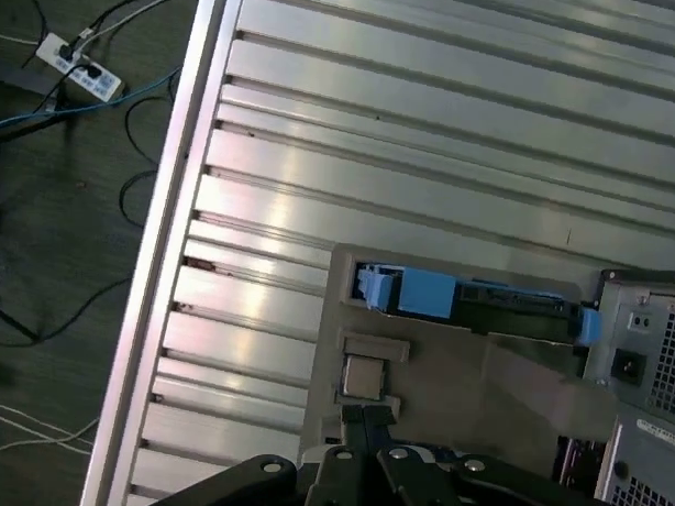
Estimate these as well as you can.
depth of the slatted table seen at (x=427, y=132)
In inches, please.
Answer: 15.0 inches.
Depth reading at the grey stand seen at (x=471, y=373) in inches?
Answer: 14.4 inches.
What depth does the camera see the point at (x=641, y=142) at in inches?
Answer: 15.2 inches.
Check whether the distance from the camera to the point at (x=139, y=66) is below 120 inches. (Y/N)
Answer: Y.
depth of the point at (x=631, y=442)
In inches, please.
Answer: 11.8 inches.
The point at (x=54, y=88) vs the point at (x=195, y=417): how much deeper into the scene is the first in inches?
Answer: 30.6 inches.
Depth reading at the point at (x=28, y=406) in inches?
Answer: 46.5 inches.
